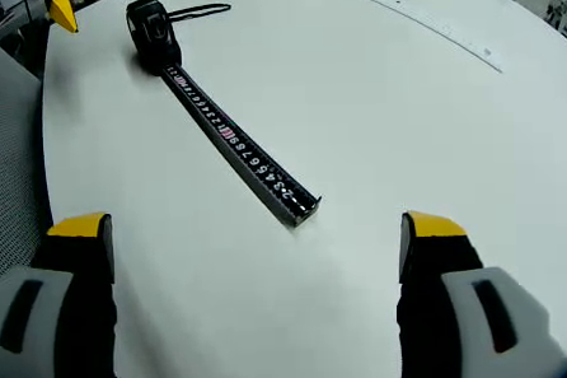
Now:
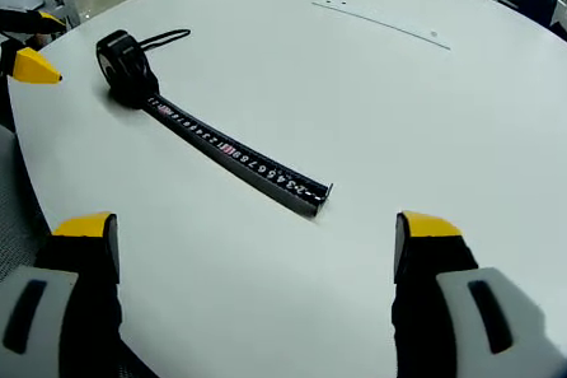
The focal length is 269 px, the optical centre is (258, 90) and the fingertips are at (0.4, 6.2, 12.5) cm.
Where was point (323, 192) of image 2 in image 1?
[309, 204]
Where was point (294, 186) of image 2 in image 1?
[281, 188]
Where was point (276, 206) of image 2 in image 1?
[261, 207]
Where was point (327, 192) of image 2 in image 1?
[314, 204]
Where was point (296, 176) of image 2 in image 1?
[287, 178]
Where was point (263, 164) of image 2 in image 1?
[257, 157]
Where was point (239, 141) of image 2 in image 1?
[240, 127]
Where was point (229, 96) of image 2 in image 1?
[249, 78]
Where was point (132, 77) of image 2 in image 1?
[153, 43]
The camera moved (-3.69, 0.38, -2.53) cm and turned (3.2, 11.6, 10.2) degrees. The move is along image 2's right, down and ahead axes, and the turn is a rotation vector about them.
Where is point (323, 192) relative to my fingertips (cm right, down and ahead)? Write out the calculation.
Match in image 1: (309, 204)
Lens distortion: small
Corrected for the turn = (309, 204) rotated by (-3.2, -11.6, -10.2) degrees = (275, 213)
Disparity in x = 275 - 323 = -48 px
Pixels from centre = 275 - 258 = 17 px
Depth = (focal length * move right - pixels from centre * move ahead) / disparity = (269 * (-3.69) - 17 * (-2.53)) / (-48) = (-992.61 - (-43.01)) / (-48) = -949.6 / (-48) = 19.8 cm
Right of the camera: about 5.1 cm
Down from the camera: about 8.1 cm
Offset = (right, down, depth) - fingertips = (5.1, 8.1, 19.8) - (0.4, 6.2, 12.5) = (4.7, 1.9, 7.3) cm
Would closing now pinch that exact spot? no
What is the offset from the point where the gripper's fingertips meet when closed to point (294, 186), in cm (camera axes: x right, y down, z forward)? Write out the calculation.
Match in image 1: (281, 188)
Lens distortion: small
Corrected for the turn = (281, 188) rotated by (-3.2, -11.6, -10.2) degrees = (245, 204)
Disparity in x = 245 - 294 = -49 px
Pixels from centre = 245 - 258 = -13 px
Depth = (focal length * move right - pixels from centre * move ahead) / disparity = (269 * (-3.69) - (-13) * (-2.53)) / (-49) = (-992.61 - 32.89) / (-49) = -1025.5 / (-49) = 20.9 cm
Right of the camera: about 2.9 cm
Down from the camera: about 7.9 cm
Offset = (right, down, depth) - fingertips = (2.9, 7.9, 20.9) - (0.4, 6.2, 12.5) = (2.5, 1.7, 8.4) cm
Would closing now pinch that exact spot? no
